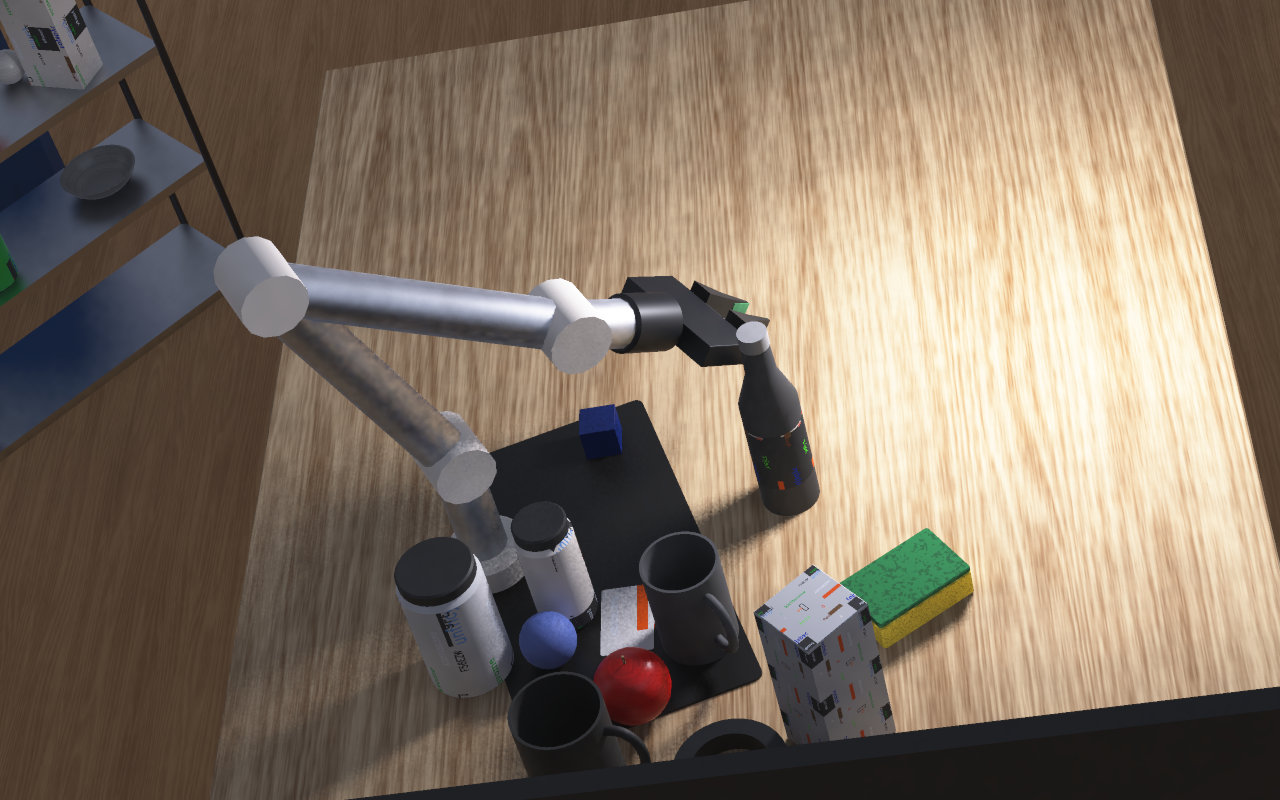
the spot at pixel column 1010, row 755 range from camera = 1.84 meters
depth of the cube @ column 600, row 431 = 2.66 meters
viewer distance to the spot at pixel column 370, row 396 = 2.37 meters
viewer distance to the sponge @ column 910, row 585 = 2.43 meters
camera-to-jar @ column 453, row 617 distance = 2.40 meters
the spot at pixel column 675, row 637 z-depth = 2.43 meters
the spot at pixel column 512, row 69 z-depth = 3.22 meters
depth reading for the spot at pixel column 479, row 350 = 2.85 meters
